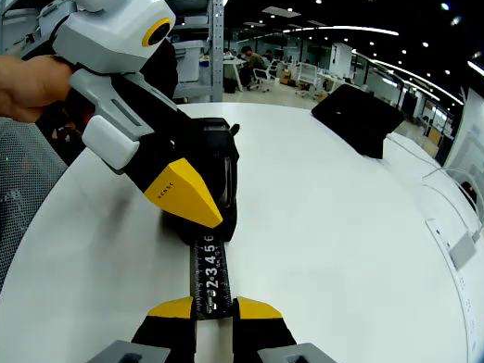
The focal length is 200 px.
Q: distance camera the tape measure at (210, 282)
Use centimeters. Round it. Return JSON.
A: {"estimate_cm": 12}
Q: Planning a pinch grasp: is the tape measure at (210, 282) narrower than the 4 centimeters finger gap? Return JSON.
A: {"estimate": true}
